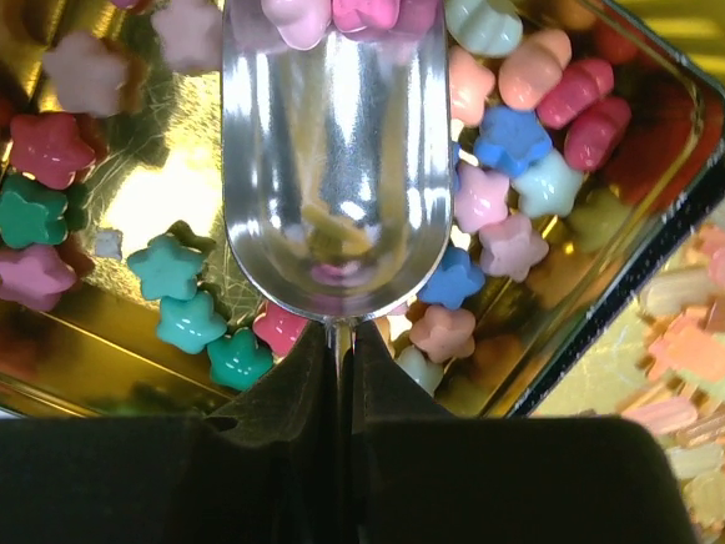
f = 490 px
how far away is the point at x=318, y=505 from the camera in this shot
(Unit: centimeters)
That's 6.9 centimeters.
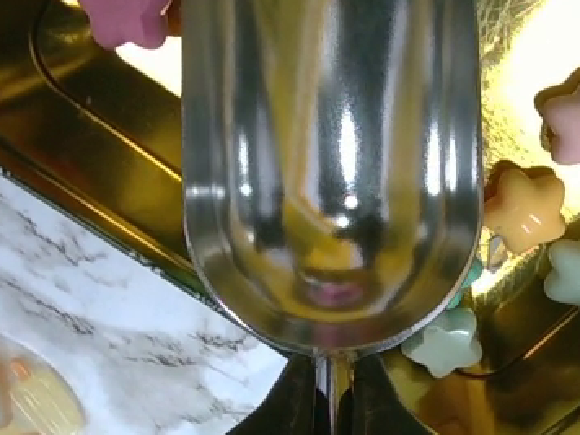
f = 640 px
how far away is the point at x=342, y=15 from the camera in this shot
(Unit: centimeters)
That's 13.7 centimeters.
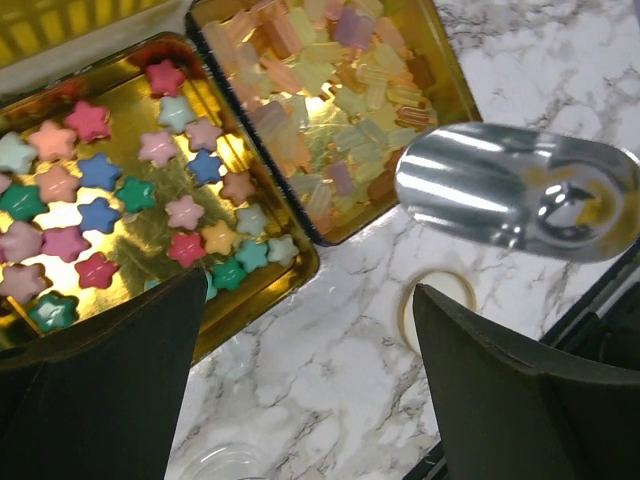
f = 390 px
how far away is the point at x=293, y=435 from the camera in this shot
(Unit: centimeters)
That's 31.9 centimeters.
